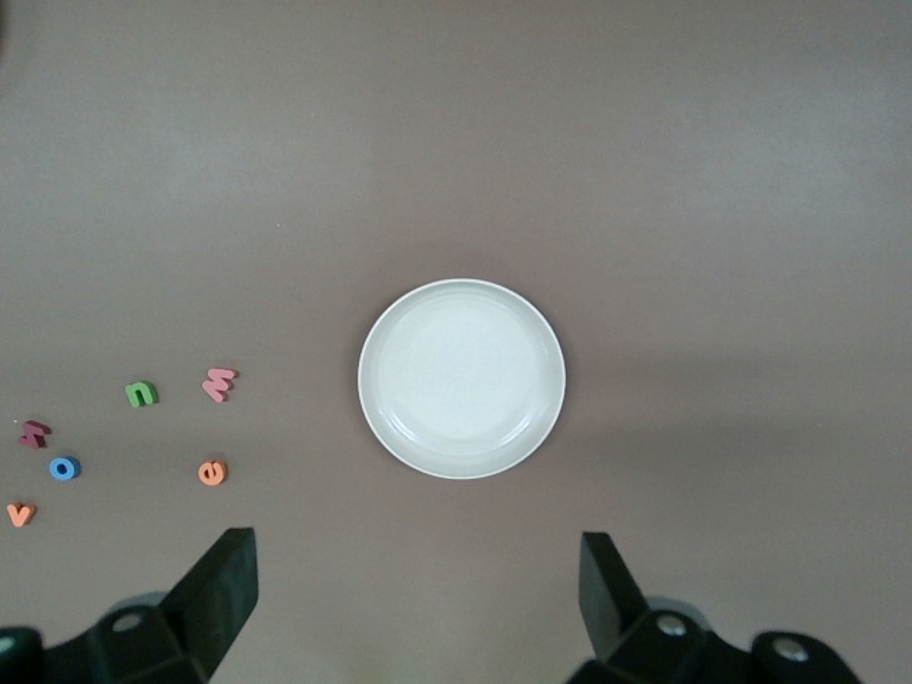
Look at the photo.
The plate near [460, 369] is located 38.5 cm from the end effector's fingertips.
